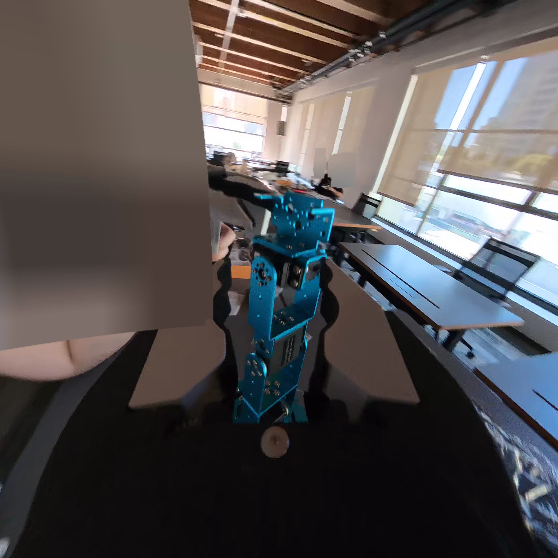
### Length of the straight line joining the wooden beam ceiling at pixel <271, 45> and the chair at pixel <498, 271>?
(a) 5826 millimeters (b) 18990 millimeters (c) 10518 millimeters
a

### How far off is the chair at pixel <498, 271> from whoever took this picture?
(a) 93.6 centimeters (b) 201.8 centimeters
b

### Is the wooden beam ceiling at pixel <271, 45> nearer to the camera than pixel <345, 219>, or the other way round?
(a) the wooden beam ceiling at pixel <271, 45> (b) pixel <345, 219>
b

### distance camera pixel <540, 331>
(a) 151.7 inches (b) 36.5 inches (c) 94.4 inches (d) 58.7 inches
c

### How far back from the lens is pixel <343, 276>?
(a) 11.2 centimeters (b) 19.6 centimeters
a

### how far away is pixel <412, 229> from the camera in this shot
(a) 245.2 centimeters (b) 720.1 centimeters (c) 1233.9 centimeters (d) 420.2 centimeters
d

